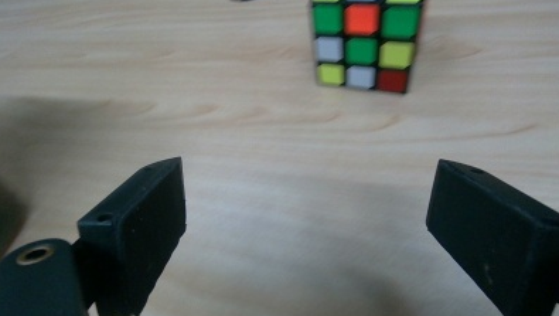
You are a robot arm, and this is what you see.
[request] What is the depth value of the surface at (504, 267)? Answer in a sentence.
[reply] The distance from the camera to the surface at (504, 267) comes out to 0.070 meters.
[request] How much distance separates the camera from the cube at (364, 38)? Answer in a sentence.
[reply] The picture puts the cube at (364, 38) at a depth of 0.170 meters.
[request] Can you tell how far the surface at (297, 204) is from the camera? Answer in a sentence.
[reply] The picture puts the surface at (297, 204) at a depth of 0.155 meters.
